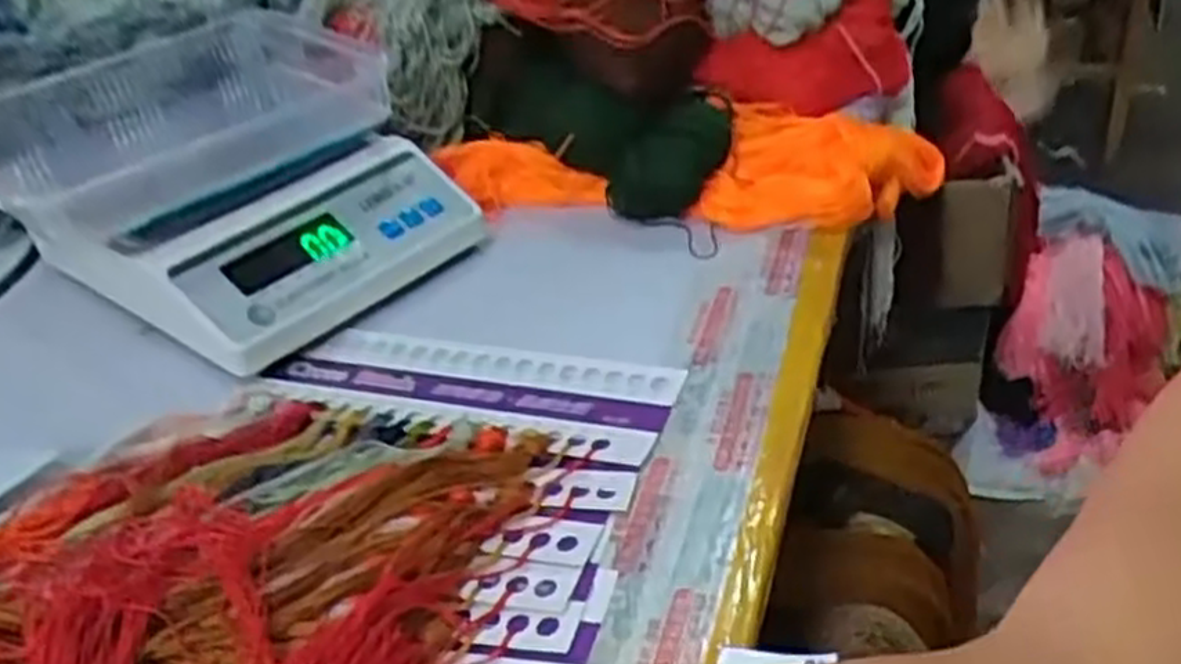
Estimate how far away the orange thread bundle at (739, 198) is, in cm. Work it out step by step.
Opposite edges: (431, 158), (944, 158)
Physical size ≈ 35.4 cm
Size in the image = 944 − 431 = 513 px
Focal length ≈ 1020 px
Distance = focal length × physical size / size in the image = 1020 × 35.4 / 513 = 70.4 cm
